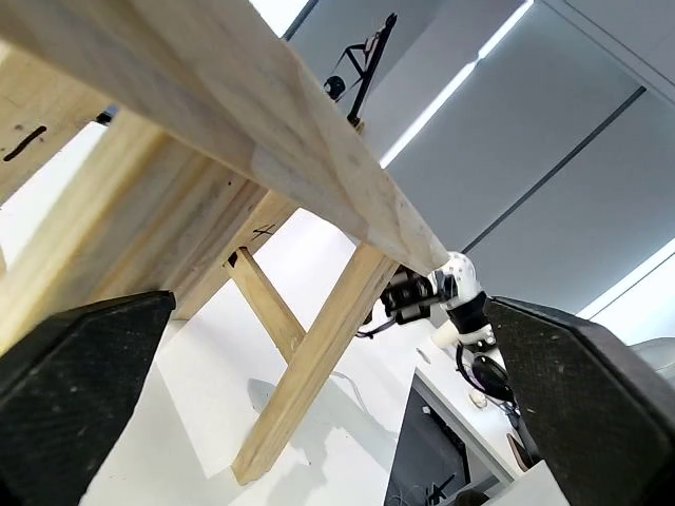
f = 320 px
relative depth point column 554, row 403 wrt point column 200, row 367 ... -23.4 cm
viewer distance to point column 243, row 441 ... 27.7 cm
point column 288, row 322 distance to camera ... 26.7 cm
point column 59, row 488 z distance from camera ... 5.3 cm
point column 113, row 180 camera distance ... 7.7 cm
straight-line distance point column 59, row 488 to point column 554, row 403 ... 9.5 cm
